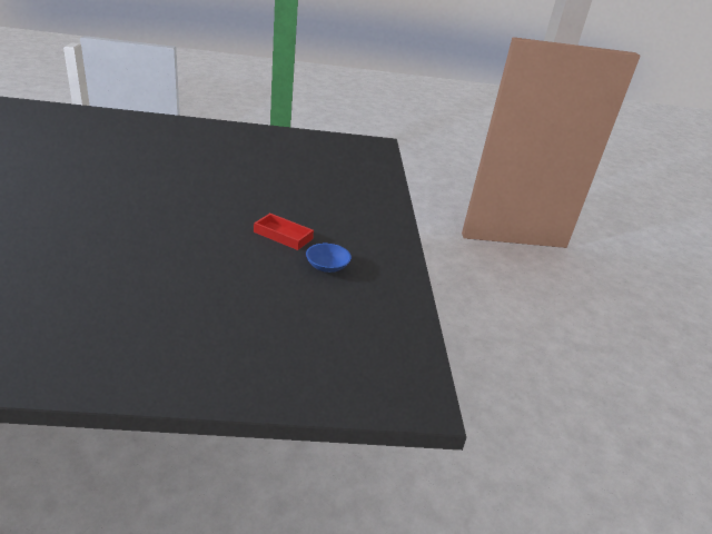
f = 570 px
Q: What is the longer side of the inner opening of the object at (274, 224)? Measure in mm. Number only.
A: 99
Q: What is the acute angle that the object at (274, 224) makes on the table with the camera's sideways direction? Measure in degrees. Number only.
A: 29
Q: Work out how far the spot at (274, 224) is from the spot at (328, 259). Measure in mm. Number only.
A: 164
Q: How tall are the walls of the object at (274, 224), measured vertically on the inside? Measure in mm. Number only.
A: 17
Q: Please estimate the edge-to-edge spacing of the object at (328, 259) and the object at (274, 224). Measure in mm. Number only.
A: 33
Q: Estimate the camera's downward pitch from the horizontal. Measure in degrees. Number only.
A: 33
